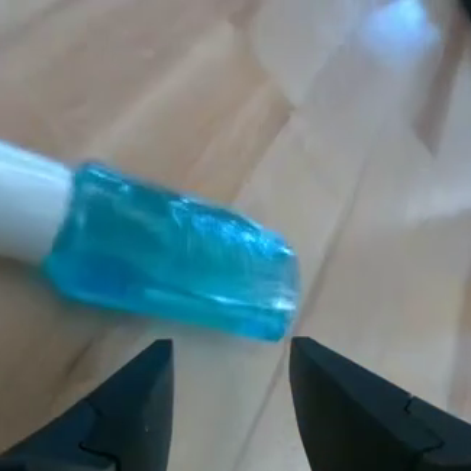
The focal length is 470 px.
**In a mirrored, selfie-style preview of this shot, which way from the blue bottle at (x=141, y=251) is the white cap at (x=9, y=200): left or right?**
Right.

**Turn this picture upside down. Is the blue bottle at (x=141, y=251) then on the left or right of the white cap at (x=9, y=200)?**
Left.

